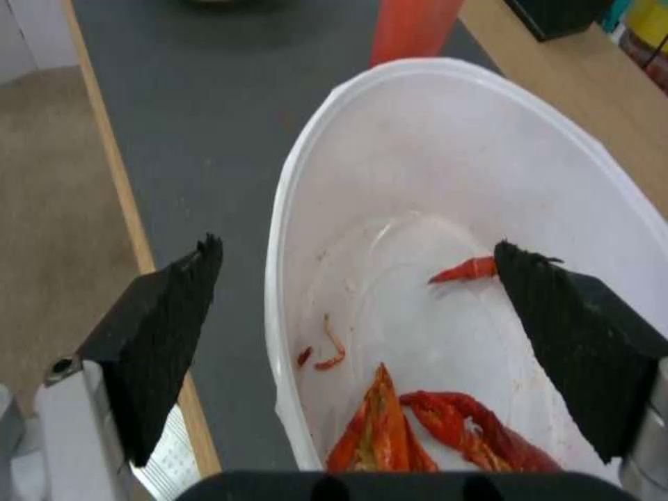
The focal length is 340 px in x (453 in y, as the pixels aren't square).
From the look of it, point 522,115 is 214 mm from the camera.
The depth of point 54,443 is 60 mm.
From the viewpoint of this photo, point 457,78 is 215 mm away.
